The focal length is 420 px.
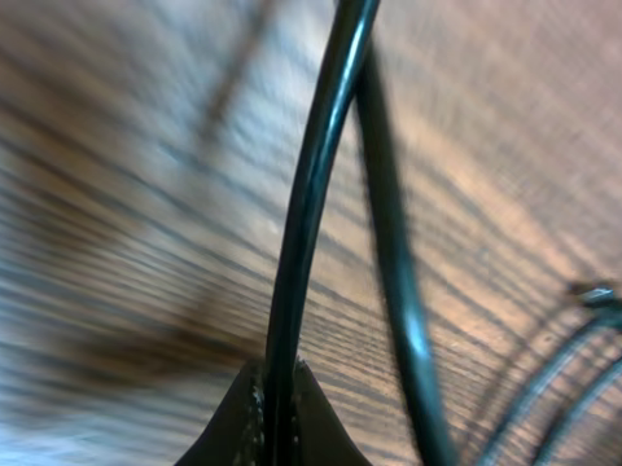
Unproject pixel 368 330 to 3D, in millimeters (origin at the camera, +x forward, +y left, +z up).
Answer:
(119, -16, -27)

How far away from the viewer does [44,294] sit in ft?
0.258

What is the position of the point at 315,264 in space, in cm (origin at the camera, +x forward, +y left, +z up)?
(10.5, -0.1, -0.8)

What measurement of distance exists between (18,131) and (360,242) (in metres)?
0.078

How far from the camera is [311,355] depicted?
112 millimetres

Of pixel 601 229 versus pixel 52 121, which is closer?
pixel 52 121

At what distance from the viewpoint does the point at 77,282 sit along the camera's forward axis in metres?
0.081

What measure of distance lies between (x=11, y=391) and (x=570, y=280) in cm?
17.1

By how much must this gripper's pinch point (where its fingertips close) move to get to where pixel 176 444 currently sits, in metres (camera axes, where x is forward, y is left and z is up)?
(0.005, 0.025, -0.018)

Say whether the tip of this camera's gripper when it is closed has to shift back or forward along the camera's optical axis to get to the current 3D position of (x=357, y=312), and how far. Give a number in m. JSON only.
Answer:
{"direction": "forward", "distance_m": 0.020}

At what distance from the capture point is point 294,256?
85 millimetres

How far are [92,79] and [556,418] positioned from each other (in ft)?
0.652

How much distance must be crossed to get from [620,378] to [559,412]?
0.038 metres

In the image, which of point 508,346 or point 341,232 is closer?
point 341,232

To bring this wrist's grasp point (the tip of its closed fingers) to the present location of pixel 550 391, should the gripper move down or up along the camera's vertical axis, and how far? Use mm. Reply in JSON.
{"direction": "down", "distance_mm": 27}

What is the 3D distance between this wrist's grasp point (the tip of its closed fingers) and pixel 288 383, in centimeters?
1.4

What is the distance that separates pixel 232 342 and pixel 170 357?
0.015 meters

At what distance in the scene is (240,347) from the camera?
10.1 cm

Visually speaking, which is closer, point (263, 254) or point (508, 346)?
point (263, 254)

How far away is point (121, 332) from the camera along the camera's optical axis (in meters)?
0.087

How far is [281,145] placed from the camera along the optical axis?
9.4 centimetres

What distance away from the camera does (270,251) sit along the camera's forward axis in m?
0.099

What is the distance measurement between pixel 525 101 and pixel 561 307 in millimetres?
78

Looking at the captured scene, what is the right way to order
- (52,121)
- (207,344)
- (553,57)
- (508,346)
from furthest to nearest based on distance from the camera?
(508,346), (553,57), (207,344), (52,121)

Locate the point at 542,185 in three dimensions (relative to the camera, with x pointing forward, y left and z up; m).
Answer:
(0.137, -0.073, 0.015)

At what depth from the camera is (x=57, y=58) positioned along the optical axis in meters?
0.071

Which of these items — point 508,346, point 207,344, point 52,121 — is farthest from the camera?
point 508,346
